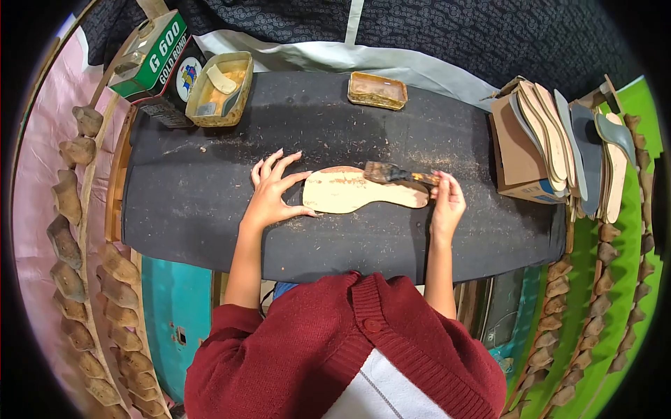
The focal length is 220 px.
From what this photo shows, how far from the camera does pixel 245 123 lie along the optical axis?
42.2cm

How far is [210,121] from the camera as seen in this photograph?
336mm

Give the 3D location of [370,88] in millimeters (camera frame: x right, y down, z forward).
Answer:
(65, -263, 422)

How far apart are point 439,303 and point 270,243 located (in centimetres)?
33.7

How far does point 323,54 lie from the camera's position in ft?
1.764

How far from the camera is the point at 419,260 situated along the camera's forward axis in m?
0.405

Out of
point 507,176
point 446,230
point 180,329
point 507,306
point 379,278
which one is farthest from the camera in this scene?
point 507,306

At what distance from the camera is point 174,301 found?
1.854 feet

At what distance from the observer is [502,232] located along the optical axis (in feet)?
1.446

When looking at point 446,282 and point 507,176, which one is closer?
point 446,282

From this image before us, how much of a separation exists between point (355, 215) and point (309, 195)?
93 mm

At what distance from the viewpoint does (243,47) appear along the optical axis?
1.642 feet

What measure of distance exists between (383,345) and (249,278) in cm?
24.9

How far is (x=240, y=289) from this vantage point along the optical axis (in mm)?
325

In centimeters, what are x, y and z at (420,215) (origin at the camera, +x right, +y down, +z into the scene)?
(16.2, 1.7, 41.6)

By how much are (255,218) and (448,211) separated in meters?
0.324

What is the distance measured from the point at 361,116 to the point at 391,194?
184mm

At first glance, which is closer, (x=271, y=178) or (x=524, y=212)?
(x=271, y=178)

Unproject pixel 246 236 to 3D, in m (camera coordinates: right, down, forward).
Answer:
(-0.157, 0.049, 0.334)

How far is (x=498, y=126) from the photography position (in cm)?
39.6

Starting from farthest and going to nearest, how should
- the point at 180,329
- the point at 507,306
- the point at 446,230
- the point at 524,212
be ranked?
the point at 507,306
the point at 180,329
the point at 524,212
the point at 446,230

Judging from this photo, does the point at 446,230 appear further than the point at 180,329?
No

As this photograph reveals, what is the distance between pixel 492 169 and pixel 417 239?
316mm
